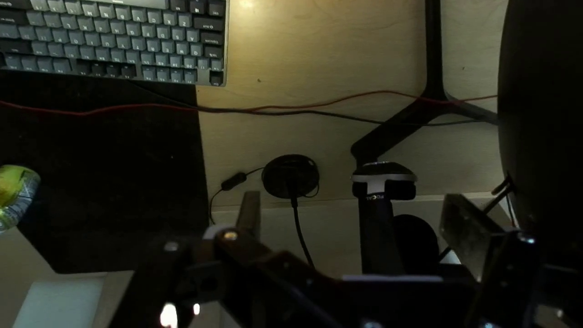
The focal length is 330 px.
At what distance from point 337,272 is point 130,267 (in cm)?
58.2

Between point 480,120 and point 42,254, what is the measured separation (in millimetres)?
1035

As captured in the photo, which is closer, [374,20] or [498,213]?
[374,20]

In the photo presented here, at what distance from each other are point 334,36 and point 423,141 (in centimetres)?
30.4

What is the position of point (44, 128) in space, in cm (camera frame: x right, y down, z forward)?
(-41.7, -6.2, 56.0)

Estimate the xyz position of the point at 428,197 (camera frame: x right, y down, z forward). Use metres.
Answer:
(0.326, 0.076, 0.807)

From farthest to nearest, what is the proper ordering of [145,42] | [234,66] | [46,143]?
[46,143] > [234,66] > [145,42]

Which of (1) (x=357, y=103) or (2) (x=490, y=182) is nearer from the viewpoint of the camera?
(1) (x=357, y=103)

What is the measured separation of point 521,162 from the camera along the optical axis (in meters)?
0.42

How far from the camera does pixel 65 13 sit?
427 mm

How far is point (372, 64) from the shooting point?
1.768 feet

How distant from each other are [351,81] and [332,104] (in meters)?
0.05

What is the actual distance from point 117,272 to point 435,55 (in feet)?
2.99

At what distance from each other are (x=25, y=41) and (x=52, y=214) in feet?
1.37

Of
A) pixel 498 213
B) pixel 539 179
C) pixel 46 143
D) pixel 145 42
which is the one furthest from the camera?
pixel 498 213

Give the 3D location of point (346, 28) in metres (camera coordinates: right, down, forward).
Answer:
(0.078, -0.202, 0.491)

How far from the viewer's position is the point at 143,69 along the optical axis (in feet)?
1.59

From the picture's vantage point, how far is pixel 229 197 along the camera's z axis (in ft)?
2.42

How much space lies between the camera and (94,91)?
52.1cm

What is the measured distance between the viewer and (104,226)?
2.500ft

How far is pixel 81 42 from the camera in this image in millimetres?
453

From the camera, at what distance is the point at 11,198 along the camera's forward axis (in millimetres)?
578
